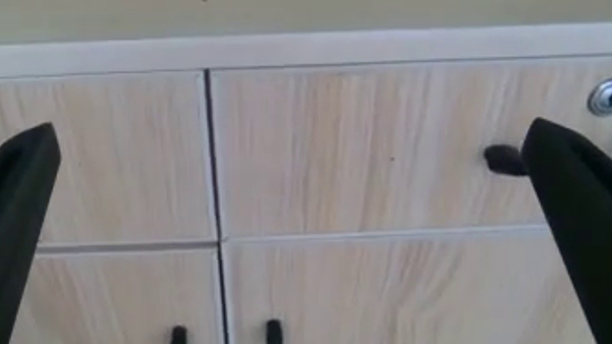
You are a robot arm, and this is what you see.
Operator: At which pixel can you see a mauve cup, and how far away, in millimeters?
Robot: can't see any mauve cup
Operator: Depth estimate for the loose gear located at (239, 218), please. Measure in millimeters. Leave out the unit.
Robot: not in this picture
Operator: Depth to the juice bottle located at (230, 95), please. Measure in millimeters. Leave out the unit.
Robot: not in frame
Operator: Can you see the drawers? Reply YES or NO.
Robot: YES
